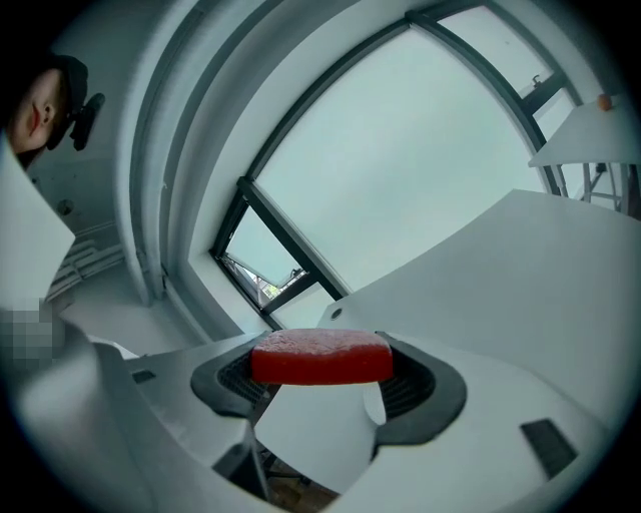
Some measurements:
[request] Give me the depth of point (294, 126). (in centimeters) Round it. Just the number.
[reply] 77
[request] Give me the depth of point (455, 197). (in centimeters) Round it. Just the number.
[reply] 62
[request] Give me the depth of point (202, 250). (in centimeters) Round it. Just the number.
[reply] 128
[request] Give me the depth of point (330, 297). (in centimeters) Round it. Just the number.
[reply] 113
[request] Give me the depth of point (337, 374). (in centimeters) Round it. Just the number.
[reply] 7
